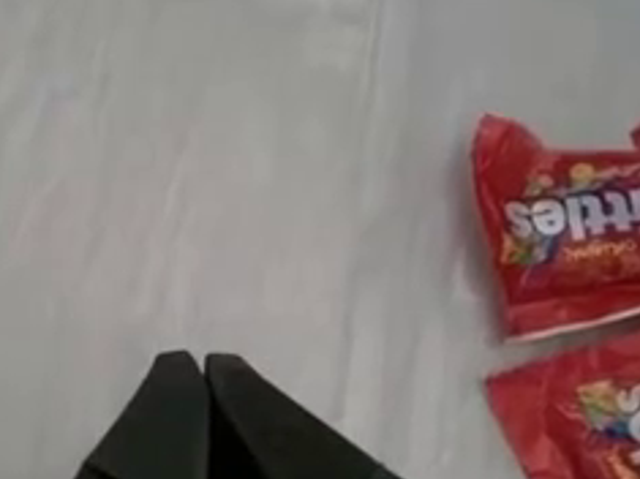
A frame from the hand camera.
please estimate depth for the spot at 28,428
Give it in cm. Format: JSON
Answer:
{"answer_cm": 24.8}
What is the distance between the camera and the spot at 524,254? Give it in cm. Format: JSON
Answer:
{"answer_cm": 28.2}
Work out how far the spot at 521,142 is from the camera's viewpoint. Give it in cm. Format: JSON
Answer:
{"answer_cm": 28.6}
